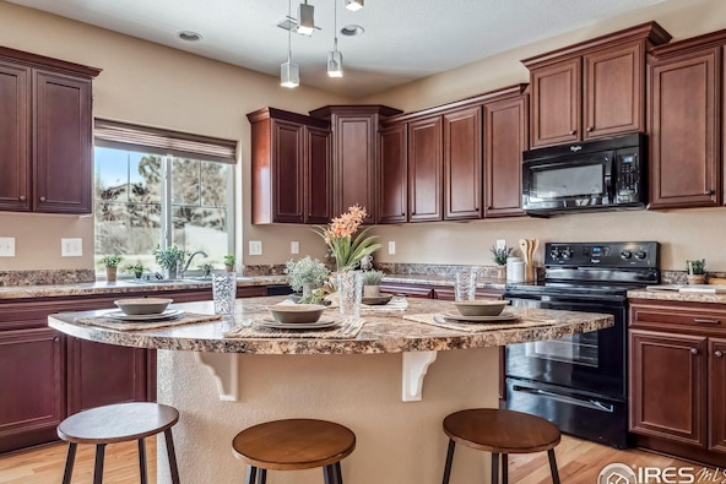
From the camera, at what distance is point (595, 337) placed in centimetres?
304

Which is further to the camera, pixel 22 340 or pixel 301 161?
pixel 301 161

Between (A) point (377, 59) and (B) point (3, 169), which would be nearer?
(B) point (3, 169)

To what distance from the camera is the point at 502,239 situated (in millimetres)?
4158

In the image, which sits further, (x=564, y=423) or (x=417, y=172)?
(x=417, y=172)

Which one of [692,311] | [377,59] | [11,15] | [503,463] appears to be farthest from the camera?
[377,59]

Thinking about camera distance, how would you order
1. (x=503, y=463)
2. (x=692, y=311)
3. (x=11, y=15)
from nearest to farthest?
(x=503, y=463) < (x=692, y=311) < (x=11, y=15)

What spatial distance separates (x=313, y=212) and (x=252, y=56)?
140 cm

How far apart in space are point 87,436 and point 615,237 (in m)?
3.33

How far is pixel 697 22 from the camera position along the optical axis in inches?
128

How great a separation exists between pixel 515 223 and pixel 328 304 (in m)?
2.47

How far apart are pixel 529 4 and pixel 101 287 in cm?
326

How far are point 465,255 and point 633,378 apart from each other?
177cm

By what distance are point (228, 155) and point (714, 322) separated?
3669mm

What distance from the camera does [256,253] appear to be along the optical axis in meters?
4.57

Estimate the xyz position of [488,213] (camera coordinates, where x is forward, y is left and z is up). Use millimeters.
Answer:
(3940, -963, 216)

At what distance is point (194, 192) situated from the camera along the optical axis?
4310 millimetres

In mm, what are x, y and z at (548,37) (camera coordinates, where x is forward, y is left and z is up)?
(3909, -1403, 1547)

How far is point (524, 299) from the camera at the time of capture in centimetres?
333

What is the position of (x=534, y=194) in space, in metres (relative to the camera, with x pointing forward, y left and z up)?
(3.58, -1.19, 0.33)

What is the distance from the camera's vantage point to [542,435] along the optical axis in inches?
59.4

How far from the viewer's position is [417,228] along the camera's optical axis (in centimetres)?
480

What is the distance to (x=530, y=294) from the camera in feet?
10.9
